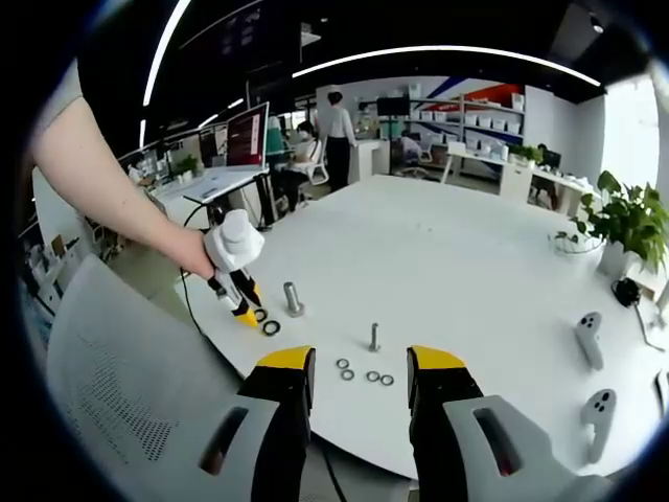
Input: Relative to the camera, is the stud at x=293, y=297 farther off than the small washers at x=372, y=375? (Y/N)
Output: Y
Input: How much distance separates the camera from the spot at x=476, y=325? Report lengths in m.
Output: 0.320 meters
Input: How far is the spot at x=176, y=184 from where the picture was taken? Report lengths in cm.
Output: 210.9 centimeters
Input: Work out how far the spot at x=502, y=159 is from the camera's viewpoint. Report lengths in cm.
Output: 232.0 centimeters
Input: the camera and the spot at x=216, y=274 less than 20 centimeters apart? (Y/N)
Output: N
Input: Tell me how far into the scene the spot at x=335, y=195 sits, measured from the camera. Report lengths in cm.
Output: 94.6 centimeters
